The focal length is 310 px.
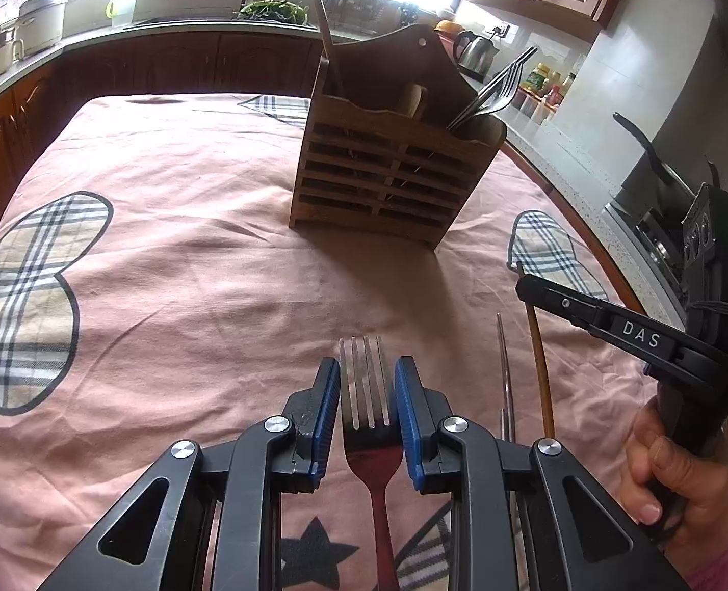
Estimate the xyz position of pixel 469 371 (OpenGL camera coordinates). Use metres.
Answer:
(0.077, -0.056, -0.218)

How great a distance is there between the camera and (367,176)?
0.228 m

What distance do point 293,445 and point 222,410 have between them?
9.8cm

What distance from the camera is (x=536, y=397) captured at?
0.222 m

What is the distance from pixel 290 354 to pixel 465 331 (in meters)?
0.137

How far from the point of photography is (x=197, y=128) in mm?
308

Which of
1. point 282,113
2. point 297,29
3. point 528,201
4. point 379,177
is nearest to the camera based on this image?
point 379,177

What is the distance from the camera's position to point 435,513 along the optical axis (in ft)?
0.488

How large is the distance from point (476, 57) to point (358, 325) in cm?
147.2

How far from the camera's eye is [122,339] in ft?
0.485

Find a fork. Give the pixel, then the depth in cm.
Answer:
(365, 410), 11.1 cm

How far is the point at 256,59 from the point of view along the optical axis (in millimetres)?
890

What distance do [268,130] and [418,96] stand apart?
23.7 centimetres

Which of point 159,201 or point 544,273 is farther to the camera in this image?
point 544,273

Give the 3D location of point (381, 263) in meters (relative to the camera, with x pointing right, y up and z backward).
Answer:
(0.014, 0.026, -0.259)

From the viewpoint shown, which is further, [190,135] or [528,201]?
[528,201]

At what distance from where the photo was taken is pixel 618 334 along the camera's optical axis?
10.5 cm

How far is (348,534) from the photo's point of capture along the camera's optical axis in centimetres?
13.0
